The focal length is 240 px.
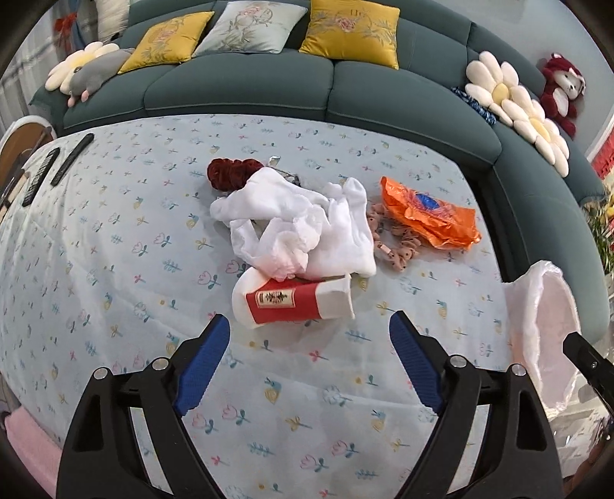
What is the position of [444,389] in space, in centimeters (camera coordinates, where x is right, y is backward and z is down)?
(4.7, -6.2, 4.9)

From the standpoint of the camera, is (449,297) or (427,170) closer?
(449,297)

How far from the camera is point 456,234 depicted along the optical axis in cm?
25.0

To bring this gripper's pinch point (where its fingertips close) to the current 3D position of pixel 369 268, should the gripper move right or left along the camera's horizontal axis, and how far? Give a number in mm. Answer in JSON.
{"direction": "right", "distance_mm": 55}

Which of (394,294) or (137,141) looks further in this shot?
(137,141)

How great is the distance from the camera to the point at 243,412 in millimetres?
156

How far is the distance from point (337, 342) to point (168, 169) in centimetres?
31.0

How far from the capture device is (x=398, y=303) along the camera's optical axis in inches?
8.67

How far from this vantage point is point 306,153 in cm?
32.0

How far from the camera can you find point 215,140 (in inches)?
12.67

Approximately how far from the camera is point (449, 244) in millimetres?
252

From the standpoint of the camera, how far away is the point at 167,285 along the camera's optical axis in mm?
203

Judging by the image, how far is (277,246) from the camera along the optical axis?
0.583 feet

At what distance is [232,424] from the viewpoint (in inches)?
5.85

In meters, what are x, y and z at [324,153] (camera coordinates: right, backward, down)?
(0.023, -0.324, -0.140)

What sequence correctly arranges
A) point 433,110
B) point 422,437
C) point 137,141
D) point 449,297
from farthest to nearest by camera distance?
point 433,110 → point 137,141 → point 449,297 → point 422,437

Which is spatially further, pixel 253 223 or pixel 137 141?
pixel 137 141

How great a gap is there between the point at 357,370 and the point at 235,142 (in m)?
0.335

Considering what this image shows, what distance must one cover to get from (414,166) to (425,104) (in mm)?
513

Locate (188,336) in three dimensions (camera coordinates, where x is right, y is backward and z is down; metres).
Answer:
(-0.107, -0.182, 0.077)

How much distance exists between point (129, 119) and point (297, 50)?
778mm

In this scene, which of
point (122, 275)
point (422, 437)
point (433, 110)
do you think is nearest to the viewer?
point (422, 437)

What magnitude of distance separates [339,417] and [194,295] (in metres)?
0.170

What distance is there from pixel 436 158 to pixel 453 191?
0.281 ft

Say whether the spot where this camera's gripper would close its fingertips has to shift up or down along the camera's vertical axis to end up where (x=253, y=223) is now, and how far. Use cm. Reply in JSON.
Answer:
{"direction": "up", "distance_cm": 6.0}

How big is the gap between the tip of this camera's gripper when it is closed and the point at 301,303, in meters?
0.013

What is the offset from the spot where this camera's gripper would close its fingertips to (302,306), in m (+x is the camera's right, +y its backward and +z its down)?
(-0.003, -0.013, 0.001)
